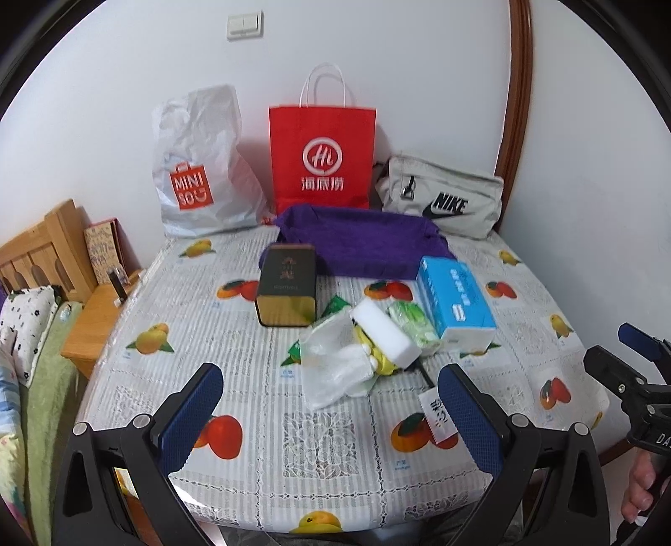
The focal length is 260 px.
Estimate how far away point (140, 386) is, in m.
0.26
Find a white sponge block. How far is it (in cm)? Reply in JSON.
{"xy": [383, 332], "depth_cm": 26.3}
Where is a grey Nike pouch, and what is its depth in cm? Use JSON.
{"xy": [442, 197], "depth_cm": 55.4}
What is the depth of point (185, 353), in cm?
31.2
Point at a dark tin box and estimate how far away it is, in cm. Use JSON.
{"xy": [287, 290], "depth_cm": 32.7}
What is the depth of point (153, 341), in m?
0.32
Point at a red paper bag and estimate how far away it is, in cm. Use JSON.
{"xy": [323, 156], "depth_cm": 50.6}
